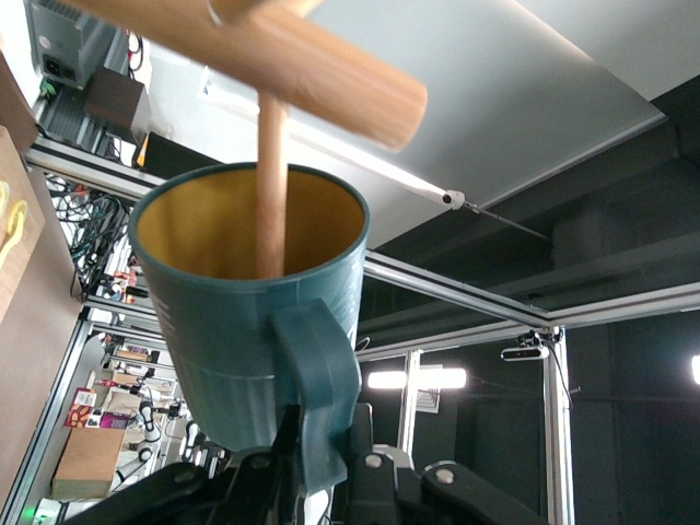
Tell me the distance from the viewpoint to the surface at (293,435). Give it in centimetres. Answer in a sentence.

Seen from the camera, the surface at (293,435) lies at a depth of 13.4 centimetres.

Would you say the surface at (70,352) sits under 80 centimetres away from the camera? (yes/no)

No.

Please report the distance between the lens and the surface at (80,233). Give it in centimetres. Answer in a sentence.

The surface at (80,233) appears at a camera distance of 120.6 centimetres.

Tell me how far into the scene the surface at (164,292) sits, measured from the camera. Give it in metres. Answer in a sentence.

From the lens, the surface at (164,292) is about 0.131 metres away.

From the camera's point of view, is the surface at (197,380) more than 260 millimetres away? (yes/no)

No.

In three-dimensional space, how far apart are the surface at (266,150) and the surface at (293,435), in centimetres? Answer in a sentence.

The vector from the surface at (266,150) to the surface at (293,435) has a length of 9.4 centimetres.

